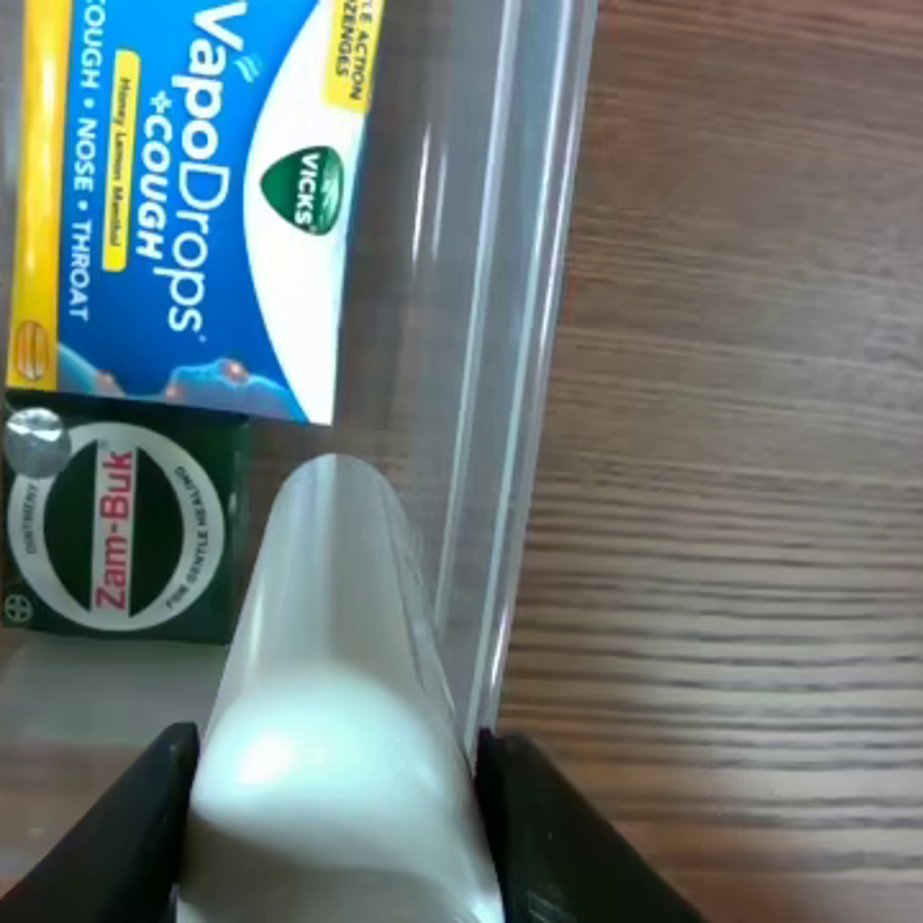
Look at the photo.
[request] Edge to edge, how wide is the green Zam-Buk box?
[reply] 5.8cm
